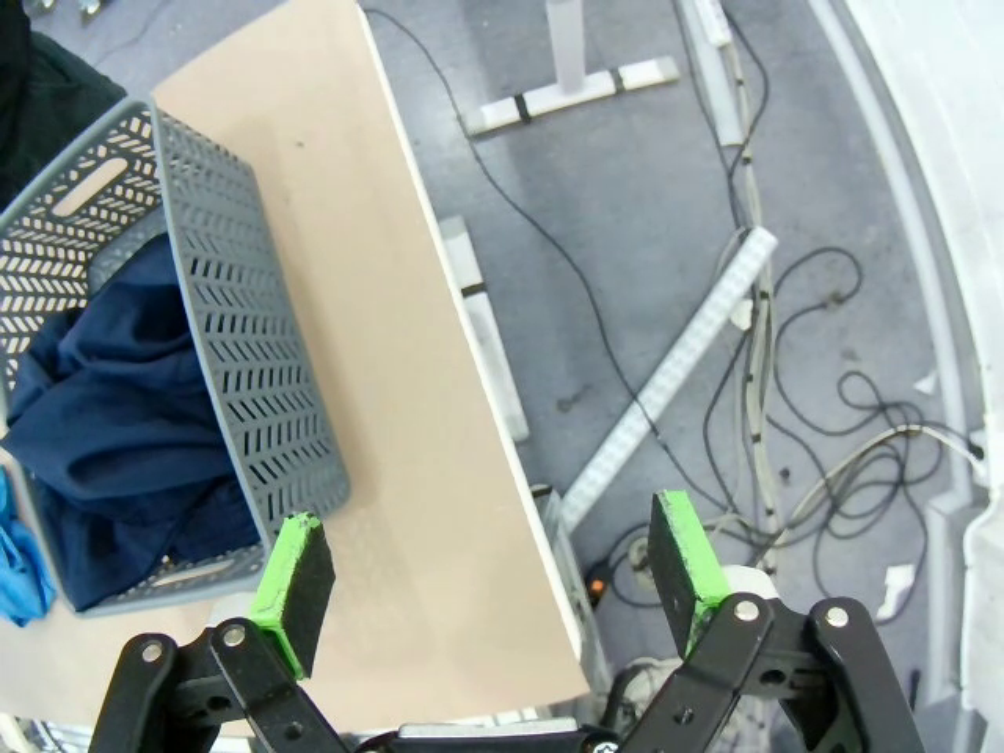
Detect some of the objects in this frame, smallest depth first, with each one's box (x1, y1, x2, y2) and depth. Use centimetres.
1. dark blue cloth: [3, 235, 259, 609]; 28.2 cm
2. gray plastic basket: [0, 99, 350, 615]; 34.1 cm
3. black cable: [773, 246, 944, 624]; 113.2 cm
4. white metal stand: [464, 0, 679, 135]; 113.4 cm
5. black cable: [670, 0, 747, 229]; 117.0 cm
6. white metal stand: [562, 227, 777, 532]; 117.5 cm
7. white metal stand: [439, 216, 530, 442]; 127.4 cm

